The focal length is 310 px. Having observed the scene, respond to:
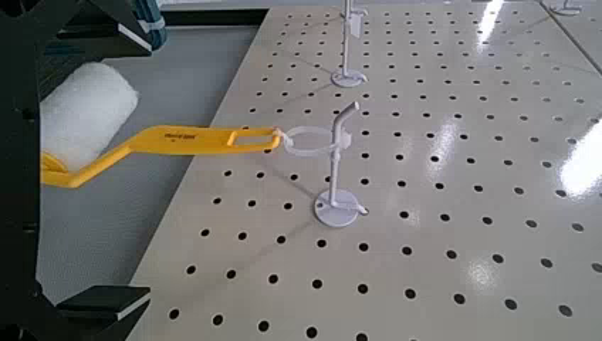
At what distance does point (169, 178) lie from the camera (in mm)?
306

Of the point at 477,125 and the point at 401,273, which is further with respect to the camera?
the point at 477,125

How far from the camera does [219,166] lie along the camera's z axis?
0.890 feet

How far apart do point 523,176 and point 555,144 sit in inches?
2.15

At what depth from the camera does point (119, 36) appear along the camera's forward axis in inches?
4.29

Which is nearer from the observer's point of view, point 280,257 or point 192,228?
point 280,257

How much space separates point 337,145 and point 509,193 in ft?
0.49

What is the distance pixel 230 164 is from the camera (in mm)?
272

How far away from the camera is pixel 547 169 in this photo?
0.24 meters

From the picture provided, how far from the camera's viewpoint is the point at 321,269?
0.666ft

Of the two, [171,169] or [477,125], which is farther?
[171,169]

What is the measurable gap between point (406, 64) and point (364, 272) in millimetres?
260

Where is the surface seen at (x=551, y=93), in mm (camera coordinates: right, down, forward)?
(249, -80, 304)

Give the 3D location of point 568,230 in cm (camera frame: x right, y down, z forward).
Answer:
(18.2, 4.0, 20.8)

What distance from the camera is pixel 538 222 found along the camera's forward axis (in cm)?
21.3

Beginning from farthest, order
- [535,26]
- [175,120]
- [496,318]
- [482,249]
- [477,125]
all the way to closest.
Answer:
[535,26], [175,120], [477,125], [482,249], [496,318]

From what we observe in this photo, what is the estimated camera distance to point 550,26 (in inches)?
15.39

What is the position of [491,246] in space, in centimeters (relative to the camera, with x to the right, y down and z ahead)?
(12.7, 5.0, 20.5)

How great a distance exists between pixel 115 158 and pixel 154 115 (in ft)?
0.70

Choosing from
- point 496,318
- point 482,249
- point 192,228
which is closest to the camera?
point 496,318

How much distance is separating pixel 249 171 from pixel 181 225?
0.07 m

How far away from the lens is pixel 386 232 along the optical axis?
217 mm

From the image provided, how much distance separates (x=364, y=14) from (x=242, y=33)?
200 millimetres
